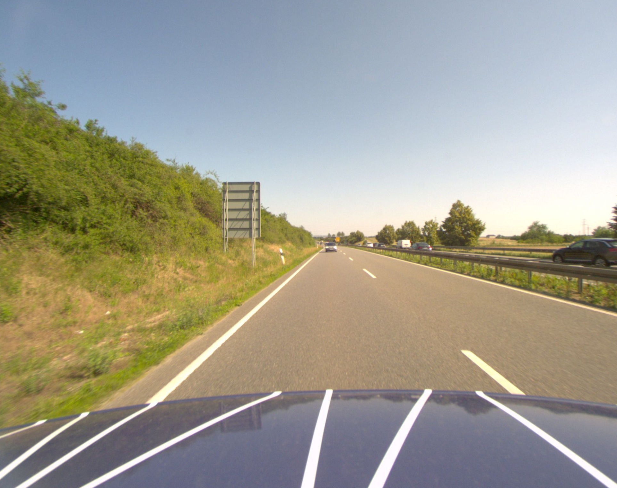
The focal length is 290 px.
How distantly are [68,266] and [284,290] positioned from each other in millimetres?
5891

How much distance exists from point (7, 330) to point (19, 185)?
308 cm

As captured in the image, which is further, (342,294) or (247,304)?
(342,294)

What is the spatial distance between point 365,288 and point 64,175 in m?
9.86

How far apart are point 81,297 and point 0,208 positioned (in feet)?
9.52

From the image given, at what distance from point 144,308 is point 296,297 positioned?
4.00 metres

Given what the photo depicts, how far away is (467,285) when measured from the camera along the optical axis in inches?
391

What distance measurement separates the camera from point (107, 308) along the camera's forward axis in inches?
287

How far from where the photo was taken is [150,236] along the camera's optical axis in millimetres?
12055

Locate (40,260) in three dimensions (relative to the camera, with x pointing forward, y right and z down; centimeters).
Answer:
(749, -634, 40)

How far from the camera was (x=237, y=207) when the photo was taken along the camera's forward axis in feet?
63.5

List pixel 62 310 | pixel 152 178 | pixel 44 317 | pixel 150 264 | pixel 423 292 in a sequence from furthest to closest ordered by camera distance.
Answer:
pixel 152 178, pixel 150 264, pixel 423 292, pixel 62 310, pixel 44 317

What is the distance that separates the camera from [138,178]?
477 inches

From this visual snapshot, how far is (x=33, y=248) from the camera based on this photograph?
6831 mm

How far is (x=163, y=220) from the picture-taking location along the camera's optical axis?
13.1 m

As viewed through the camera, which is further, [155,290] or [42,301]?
[155,290]

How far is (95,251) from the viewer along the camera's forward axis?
8781mm

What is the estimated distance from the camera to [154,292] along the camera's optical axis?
8.92 m

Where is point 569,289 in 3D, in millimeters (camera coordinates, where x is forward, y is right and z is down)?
(8264, 7949, 1379)

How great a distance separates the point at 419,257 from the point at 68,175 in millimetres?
21822

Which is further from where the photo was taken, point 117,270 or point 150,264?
point 150,264

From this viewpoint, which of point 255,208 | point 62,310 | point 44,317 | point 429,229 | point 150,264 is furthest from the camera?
point 429,229

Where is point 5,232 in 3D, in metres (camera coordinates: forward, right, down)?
(7.65, -7.26, -0.27)
